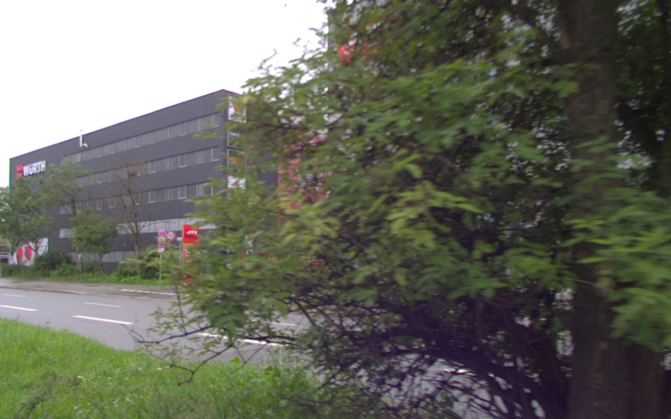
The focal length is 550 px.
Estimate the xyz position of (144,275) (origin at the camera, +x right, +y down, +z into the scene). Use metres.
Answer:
(-12.44, 4.12, 34.68)

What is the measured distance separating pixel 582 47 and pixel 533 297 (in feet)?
3.25

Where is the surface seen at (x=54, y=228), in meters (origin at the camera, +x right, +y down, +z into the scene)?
(-26.70, 1.70, 50.51)

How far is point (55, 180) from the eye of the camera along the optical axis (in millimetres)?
41364

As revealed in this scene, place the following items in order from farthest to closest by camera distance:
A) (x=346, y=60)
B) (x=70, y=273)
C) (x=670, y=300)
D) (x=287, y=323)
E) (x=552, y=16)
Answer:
(x=70, y=273) > (x=287, y=323) > (x=346, y=60) > (x=552, y=16) > (x=670, y=300)

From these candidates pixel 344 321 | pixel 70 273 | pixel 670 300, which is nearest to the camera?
pixel 670 300

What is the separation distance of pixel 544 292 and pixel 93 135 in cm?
5004

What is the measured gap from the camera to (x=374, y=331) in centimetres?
1205

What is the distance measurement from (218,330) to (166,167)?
30.3 metres

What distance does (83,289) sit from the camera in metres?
28.5

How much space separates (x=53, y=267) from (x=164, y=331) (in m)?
40.5

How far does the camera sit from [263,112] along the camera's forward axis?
285 centimetres

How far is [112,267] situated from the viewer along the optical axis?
43520mm

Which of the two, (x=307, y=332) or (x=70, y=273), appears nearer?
(x=307, y=332)

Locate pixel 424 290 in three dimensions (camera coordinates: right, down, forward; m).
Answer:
(3.39, 3.07, 21.29)

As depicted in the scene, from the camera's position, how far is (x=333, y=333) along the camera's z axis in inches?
458

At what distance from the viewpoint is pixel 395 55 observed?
5.53 ft

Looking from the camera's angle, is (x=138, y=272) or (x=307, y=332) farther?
(x=138, y=272)

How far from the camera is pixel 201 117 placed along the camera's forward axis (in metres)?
2.67

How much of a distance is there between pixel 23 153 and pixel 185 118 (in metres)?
62.4

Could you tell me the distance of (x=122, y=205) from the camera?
42.9 metres

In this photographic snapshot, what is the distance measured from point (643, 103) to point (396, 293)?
59.9 ft

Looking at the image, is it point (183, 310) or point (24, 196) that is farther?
point (24, 196)
